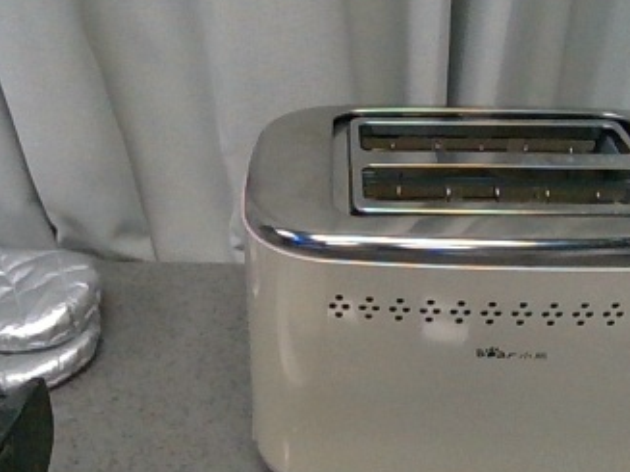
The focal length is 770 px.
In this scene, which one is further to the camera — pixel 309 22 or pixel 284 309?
pixel 309 22

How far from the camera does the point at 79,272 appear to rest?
534 millimetres

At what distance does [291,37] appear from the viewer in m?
0.521

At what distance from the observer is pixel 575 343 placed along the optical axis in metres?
0.348

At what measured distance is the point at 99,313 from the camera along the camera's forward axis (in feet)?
1.887

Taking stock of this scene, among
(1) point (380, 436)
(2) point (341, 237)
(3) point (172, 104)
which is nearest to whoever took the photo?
(2) point (341, 237)

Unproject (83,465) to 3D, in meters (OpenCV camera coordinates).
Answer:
(-0.137, 0.136, 0.451)

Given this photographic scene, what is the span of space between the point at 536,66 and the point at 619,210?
257 millimetres

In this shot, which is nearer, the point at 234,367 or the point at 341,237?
the point at 341,237

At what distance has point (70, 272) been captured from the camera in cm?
53.4

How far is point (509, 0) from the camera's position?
0.526 m

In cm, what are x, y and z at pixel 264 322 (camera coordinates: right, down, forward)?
(-2.4, 4.1, 36.9)

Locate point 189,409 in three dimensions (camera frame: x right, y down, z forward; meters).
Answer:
(-0.080, 0.111, 0.491)

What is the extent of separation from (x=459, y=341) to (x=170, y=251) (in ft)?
1.145

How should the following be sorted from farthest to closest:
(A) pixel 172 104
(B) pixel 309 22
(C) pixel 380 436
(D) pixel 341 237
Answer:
(A) pixel 172 104, (B) pixel 309 22, (C) pixel 380 436, (D) pixel 341 237

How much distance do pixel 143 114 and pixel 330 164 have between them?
258 millimetres

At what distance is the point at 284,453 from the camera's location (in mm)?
406

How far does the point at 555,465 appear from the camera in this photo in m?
0.391

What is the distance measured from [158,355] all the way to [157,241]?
0.431 ft

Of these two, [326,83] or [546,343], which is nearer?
[546,343]

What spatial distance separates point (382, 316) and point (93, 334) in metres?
0.257

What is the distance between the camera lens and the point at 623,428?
378 millimetres

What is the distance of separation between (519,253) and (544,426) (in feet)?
0.341
